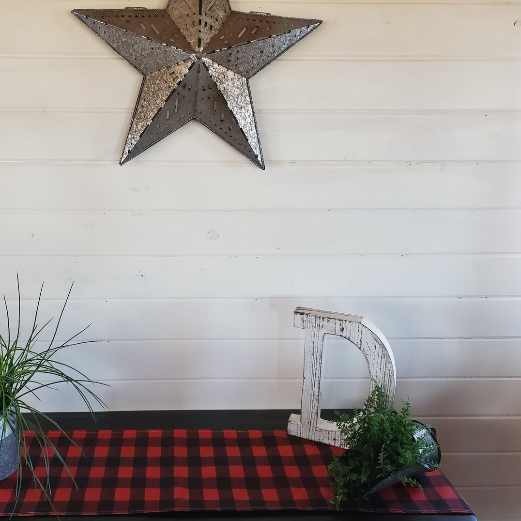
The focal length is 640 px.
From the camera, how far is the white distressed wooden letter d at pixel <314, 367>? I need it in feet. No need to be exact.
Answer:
4 feet.
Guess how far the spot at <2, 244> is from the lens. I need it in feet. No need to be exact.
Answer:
5 feet.
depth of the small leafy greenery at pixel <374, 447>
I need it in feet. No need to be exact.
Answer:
4 feet.
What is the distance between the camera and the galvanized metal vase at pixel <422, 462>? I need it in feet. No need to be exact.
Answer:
4 feet.
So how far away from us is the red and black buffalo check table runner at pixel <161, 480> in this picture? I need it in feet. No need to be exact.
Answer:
4 feet.
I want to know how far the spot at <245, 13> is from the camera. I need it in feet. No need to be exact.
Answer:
4 feet.
